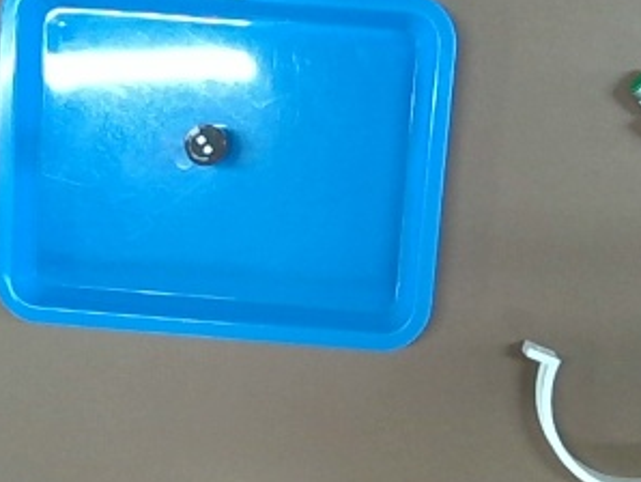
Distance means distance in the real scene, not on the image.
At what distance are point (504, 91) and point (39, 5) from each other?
1.163 ft

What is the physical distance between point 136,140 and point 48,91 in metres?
0.077

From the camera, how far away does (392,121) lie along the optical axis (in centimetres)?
63.7

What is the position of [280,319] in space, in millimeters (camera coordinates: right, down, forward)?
(-31, 60, 642)

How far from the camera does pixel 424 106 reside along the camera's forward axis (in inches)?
24.49

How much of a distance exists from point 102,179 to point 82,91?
0.069 meters

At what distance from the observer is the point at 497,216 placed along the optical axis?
0.646 metres

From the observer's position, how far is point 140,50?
633 millimetres

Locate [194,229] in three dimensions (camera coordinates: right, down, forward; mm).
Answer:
(-98, -9, 650)

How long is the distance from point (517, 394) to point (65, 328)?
1.192ft

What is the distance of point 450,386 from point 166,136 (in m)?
0.296

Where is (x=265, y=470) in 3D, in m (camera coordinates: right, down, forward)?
(-0.045, 0.185, 0.675)

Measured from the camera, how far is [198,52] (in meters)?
0.632

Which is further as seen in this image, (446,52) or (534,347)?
(534,347)

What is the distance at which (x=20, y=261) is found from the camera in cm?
64.0

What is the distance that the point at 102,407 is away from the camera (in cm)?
67.0

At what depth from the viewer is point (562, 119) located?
25.03 inches

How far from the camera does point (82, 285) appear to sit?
65.7cm

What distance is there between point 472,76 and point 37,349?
15.87 inches

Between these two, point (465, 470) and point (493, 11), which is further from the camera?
point (465, 470)
